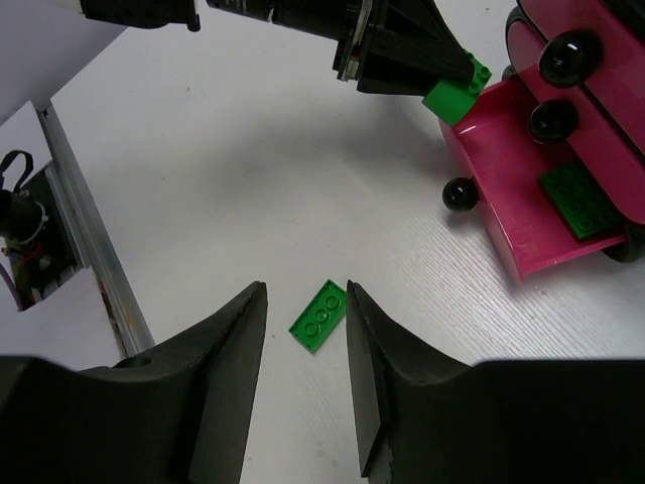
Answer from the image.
- Viewed upside down, would the round knob at 554,118 look higher in the photo than the dark green lego at 324,313?
A: no B: yes
- A
- Cutting away the image from the top down, is the round knob at 554,118 gone before the dark green lego at 324,313?
A: yes B: no
- A
- Numbering them 1 and 2 from the right in this photo, which gets number 1, the dark green lego at 324,313 or the black knob at 571,55?
A: the black knob B: the dark green lego
- A
- Two claims: the round knob at 554,118 is to the left of the dark green lego at 324,313, or the round knob at 554,118 is to the right of the dark green lego at 324,313, from the camera's view. Which direction appears in the false claim: left or right?
A: left B: right
- A
- If this photo were printed and then turned round through a full circle, which side would the round knob at 554,118 be on, right or left?
A: right B: left
- A
